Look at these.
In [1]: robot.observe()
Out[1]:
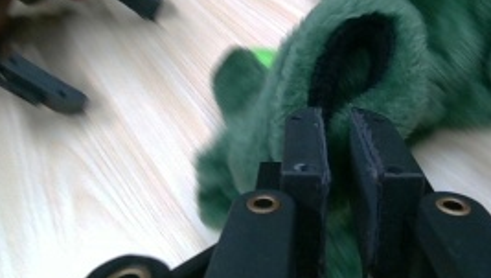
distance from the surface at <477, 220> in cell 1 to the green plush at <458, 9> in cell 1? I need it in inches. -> Around 4.7 inches.
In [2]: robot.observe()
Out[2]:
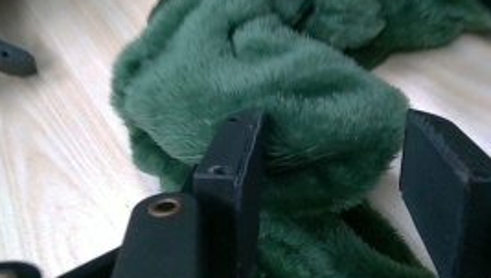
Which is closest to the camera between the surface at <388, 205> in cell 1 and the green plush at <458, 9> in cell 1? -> The surface at <388, 205> in cell 1.
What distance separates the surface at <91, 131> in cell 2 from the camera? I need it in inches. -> It's 7.9 inches away.
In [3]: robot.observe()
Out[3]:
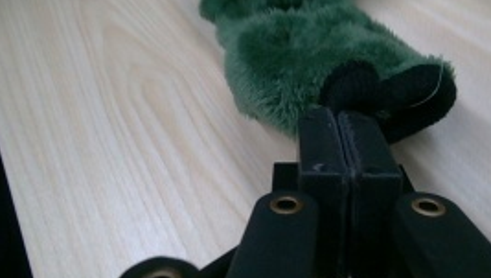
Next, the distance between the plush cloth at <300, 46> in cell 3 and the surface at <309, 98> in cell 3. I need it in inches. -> About 0.9 inches apart.
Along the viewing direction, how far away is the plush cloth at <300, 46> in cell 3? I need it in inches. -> Estimated at 5.0 inches.
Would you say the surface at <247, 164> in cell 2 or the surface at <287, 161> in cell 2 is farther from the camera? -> That would be the surface at <287, 161> in cell 2.
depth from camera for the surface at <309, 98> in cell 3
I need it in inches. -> The surface at <309, 98> in cell 3 sits about 4.6 inches away.
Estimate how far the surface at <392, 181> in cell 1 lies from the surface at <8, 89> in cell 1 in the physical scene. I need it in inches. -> About 8.3 inches apart.
